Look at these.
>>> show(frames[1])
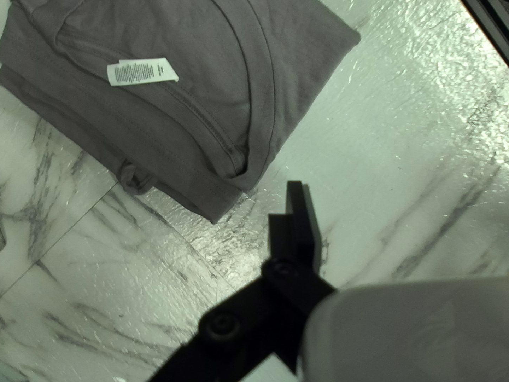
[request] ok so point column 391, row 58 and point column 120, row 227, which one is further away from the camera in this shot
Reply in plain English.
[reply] Checking point column 391, row 58 against point column 120, row 227, the farther from the camera turns out to be point column 120, row 227.
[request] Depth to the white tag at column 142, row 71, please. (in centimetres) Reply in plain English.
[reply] The white tag at column 142, row 71 lies at roughly 30.6 cm from the camera.
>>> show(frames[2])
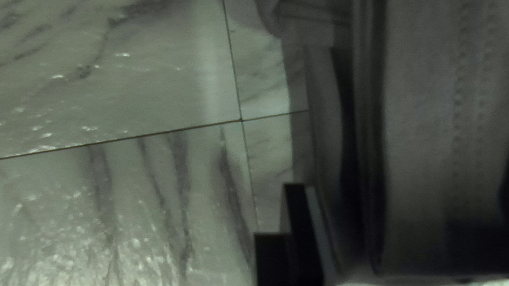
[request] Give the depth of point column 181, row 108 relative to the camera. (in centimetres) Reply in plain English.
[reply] The camera sees point column 181, row 108 at a depth of 17.9 cm.
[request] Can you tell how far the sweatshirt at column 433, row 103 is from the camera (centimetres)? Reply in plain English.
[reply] The sweatshirt at column 433, row 103 appears at a camera distance of 15.2 cm.
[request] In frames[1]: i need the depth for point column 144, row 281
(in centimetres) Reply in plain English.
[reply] The camera's distance to point column 144, row 281 comes out to 38.7 cm.
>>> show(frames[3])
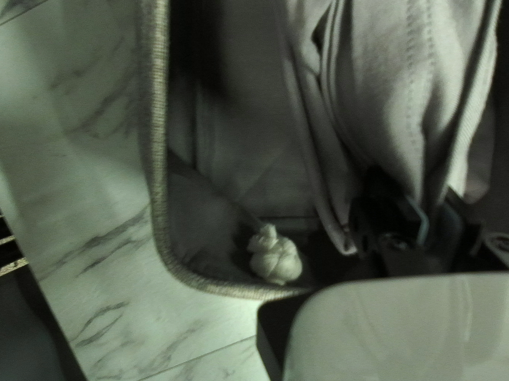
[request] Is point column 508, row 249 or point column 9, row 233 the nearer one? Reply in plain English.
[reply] Point column 508, row 249 and point column 9, row 233 differ in depth, and the closer of them is point column 508, row 249.
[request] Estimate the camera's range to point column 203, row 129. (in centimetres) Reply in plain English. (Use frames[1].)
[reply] The estimated depth of point column 203, row 129 from the camera is 31.7 cm.
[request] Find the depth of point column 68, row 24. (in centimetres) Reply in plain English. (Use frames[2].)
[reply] In camera coordinates, point column 68, row 24 has a depth of 18.1 cm.
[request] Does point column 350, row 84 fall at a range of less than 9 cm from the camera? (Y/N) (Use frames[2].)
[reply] N
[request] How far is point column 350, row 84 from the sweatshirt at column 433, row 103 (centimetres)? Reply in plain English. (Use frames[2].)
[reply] The vector from point column 350, row 84 to the sweatshirt at column 433, row 103 has a length of 2.6 cm.
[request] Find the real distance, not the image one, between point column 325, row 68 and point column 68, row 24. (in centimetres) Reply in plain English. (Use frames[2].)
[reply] Measured in 3D, the distance from point column 325, row 68 to point column 68, row 24 is 7.9 cm.
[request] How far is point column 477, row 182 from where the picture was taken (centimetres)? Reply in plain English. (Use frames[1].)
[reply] The distance between the lens and point column 477, row 182 is 34.3 cm.
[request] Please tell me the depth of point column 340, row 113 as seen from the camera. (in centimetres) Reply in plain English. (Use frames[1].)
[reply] The depth of point column 340, row 113 is 33.7 cm.
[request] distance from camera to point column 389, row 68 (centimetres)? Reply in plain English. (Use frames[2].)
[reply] From the lens, point column 389, row 68 is about 15.3 cm away.
